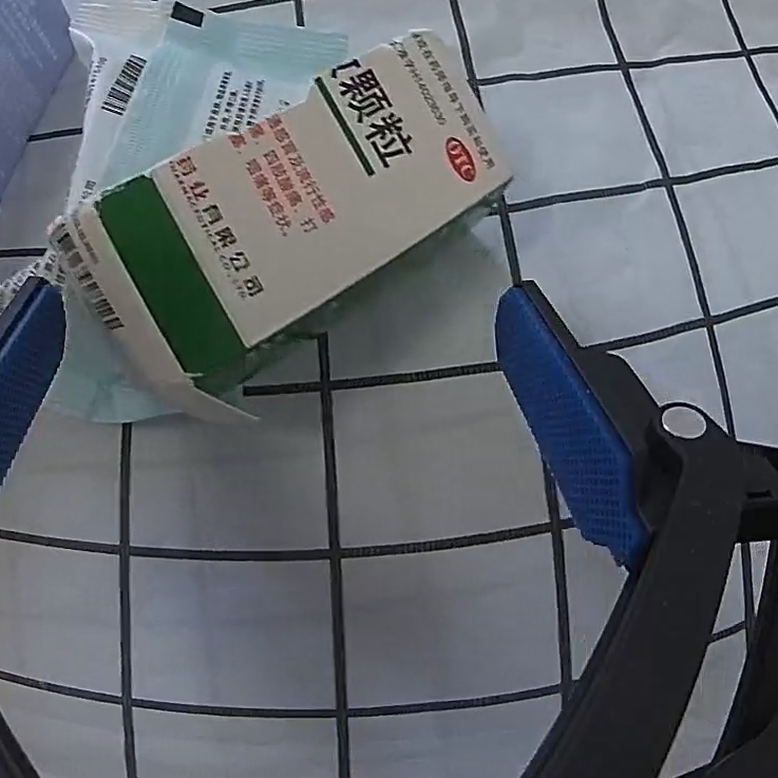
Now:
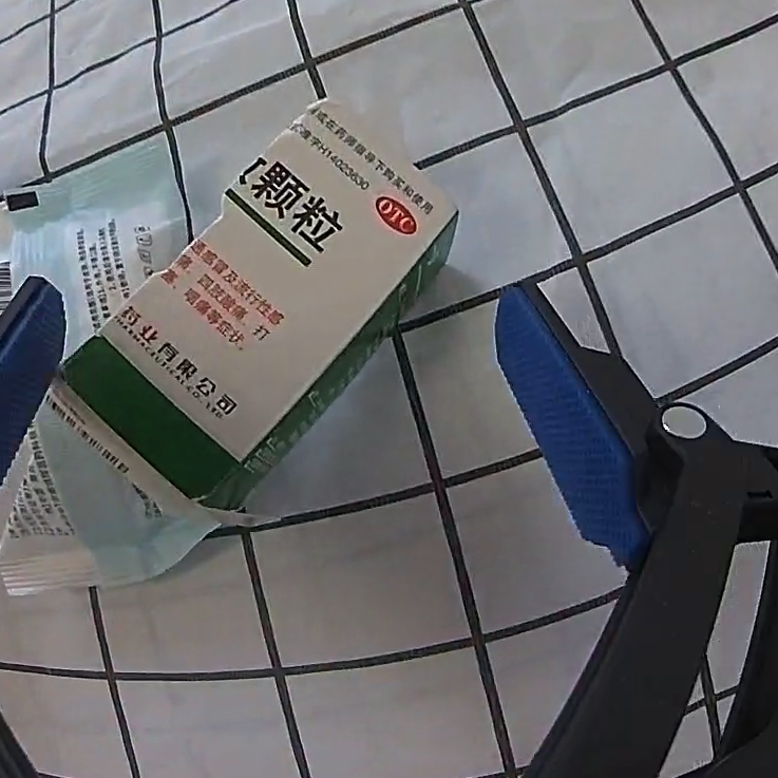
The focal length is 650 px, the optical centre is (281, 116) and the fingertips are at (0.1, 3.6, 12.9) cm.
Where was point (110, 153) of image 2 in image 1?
[238, 9]
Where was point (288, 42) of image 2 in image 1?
out of view
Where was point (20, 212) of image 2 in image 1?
[178, 24]
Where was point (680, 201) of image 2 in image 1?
[749, 155]
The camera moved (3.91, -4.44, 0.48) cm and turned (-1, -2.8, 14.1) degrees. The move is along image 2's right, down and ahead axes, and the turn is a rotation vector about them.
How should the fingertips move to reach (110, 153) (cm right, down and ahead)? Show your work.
In image 1: (238, 9)
Lens distortion: small
Corrected for the turn = (238, 9) rotated by (1, 2.8, -14.1) degrees = (243, 8)
Parallax in y = 8 - 153 = -145 px
Pixels from centre = 8 - 116 = -108 px
Depth = (focal length * move down - pixels from centre * move ahead) / parallax = (650 * (-4.44) - (-108) * 0.48) / (-145) = (-2886 - (-51.84)) / (-145) = -2834.16 / (-145) = 19.5 cm
Right of the camera = (x - centre x) * depth / focal length = (110 - 281) * 19.5 / 650 = -5.1 cm
Down from the camera = (y - centre y) * depth / focal length = (153 - 116) * 19.5 / 650 = 1.1 cm
From the fingertips = (right, down, depth) - fingertips = (-5.1, 1.1, 19.5) - (0.1, 3.6, 12.9) = (-5.2, -2.5, 6.6) cm
Would closing now pinch that exact spot? no
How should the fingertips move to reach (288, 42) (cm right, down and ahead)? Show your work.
In image 1: out of view, so can't triangulate
Depth by eye ≈ 18.9 cm
Right of the camera = (x - centre x) * depth / focal length = (288 - 281) * 18.9 / 650 = 0.2 cm
Down from the camera = (y - centre y) * depth / focal length = (42 - 116) * 18.9 / 650 = -2.2 cm
From the fingertips = (right, down, depth) - fingertips = (0.2, -2.2, 18.9) - (0.1, 3.6, 12.9) = (0.1, -5.8, 6.0) cm
Would closing now pinch that exact spot? no
